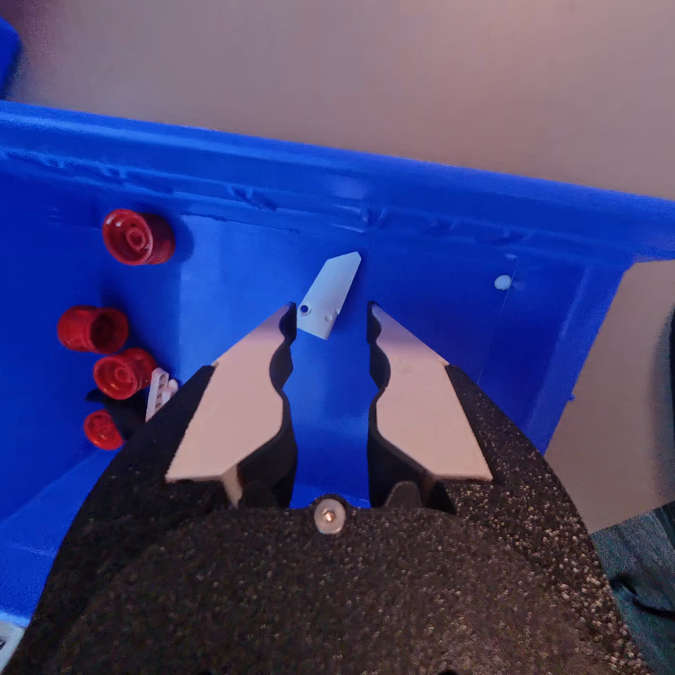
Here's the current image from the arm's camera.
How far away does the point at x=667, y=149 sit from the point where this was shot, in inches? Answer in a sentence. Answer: The camera is separated from the point at x=667, y=149 by 5.6 in.
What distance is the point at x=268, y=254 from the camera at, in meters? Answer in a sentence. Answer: The point at x=268, y=254 is at a depth of 0.175 m.
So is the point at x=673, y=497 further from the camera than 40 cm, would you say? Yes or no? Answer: no
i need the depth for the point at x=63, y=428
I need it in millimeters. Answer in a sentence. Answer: In this image, the depth of the point at x=63, y=428 is roughly 189 mm.
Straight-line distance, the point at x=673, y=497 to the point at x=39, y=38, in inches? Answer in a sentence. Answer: The actual distance between the point at x=673, y=497 and the point at x=39, y=38 is close to 18.9 in.
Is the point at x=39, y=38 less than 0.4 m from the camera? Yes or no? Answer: yes
